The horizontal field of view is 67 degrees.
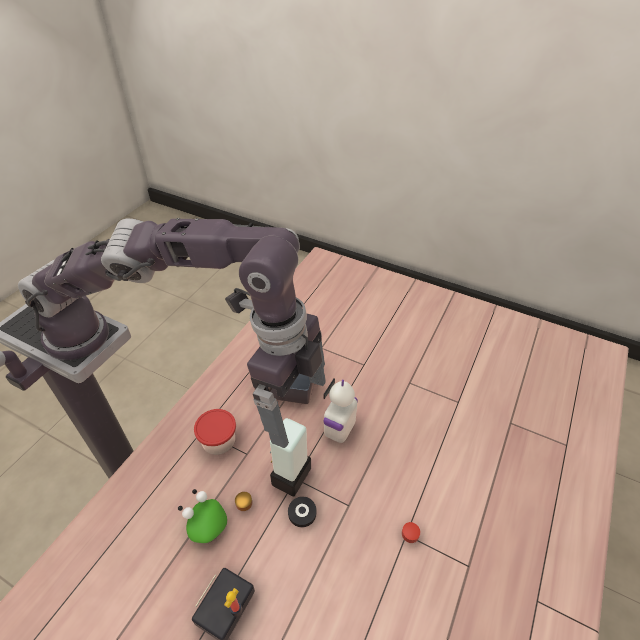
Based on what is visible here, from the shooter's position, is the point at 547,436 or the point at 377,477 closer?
the point at 377,477

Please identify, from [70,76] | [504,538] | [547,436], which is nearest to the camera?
[504,538]

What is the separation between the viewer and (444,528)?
1003 millimetres

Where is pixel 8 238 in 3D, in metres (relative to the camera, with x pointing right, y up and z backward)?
(-1.575, 0.412, -2.454)

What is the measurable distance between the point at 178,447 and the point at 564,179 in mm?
1768

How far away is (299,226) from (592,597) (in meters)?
2.249

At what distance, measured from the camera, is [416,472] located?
1090 mm

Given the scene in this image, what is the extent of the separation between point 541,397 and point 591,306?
125.1 cm

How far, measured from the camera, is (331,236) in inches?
107.35

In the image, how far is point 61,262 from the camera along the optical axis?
2.675 feet

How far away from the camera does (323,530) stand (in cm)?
99.9

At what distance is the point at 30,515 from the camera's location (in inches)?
68.62

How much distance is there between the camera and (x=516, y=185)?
2.054m

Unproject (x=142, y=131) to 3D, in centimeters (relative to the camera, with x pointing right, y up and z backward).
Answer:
(-106.3, 112.9, -290.6)

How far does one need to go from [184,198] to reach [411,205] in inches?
59.32

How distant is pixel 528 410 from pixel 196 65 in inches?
88.29

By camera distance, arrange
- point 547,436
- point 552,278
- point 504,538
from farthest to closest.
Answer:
point 552,278, point 547,436, point 504,538

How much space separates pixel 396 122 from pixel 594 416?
4.866 feet

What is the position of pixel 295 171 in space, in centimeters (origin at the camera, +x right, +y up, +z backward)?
(-12.9, 78.2, -255.7)

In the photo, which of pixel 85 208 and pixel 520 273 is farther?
pixel 85 208

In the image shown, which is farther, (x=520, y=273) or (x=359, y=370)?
(x=520, y=273)

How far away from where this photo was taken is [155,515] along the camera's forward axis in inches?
40.16

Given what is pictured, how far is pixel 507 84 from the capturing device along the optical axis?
5.999 feet
